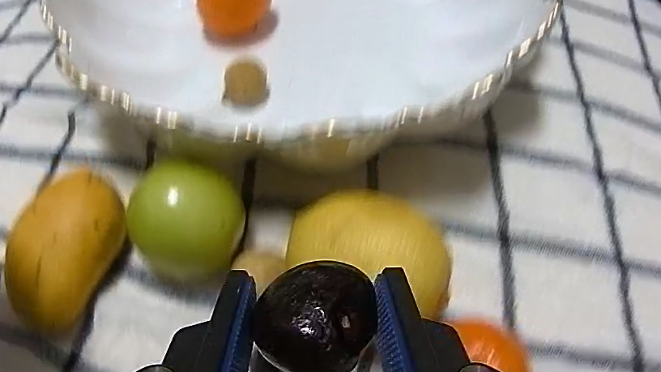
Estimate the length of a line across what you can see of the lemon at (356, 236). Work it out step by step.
Actual size ≈ 5.9 cm
Edges: (297, 214), (450, 272)
Apparent size = √((450 - 297)² + (272 - 214)²) = 164 px
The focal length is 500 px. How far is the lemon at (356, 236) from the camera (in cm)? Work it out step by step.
Distance from the camera = focal length × actual size / apparent size = 500 × 5.9 / 164 = 18.0 cm
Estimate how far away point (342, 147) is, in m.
0.185
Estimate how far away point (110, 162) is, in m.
0.250
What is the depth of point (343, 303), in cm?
11.1
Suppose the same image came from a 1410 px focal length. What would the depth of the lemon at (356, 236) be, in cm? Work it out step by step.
Distance from the camera = focal length × actual size / apparent size = 1410 × 5.9 / 164 = 50.7 cm
